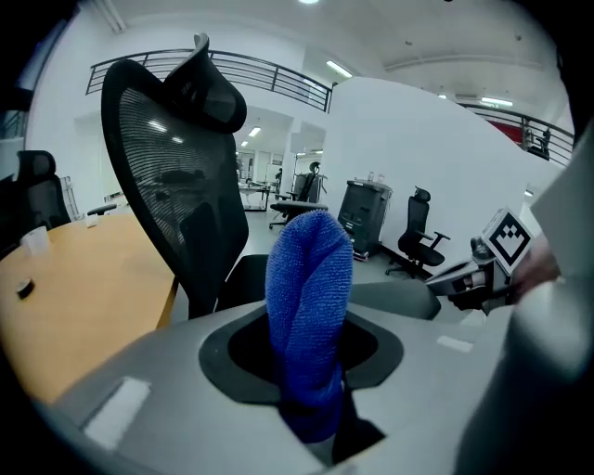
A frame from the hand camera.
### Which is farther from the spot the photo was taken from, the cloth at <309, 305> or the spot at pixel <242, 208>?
the spot at pixel <242, 208>

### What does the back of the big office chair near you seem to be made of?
Black mesh

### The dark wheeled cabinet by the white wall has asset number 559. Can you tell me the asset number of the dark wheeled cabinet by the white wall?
559

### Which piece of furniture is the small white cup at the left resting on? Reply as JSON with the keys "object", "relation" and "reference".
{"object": "white cup", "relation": "on", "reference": "wooden table"}

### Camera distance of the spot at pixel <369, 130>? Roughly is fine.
2.1 meters

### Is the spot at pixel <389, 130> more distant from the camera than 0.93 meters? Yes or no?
yes

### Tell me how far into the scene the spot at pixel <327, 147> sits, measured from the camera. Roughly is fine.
3.2 meters

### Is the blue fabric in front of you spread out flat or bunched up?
It is bunched up.

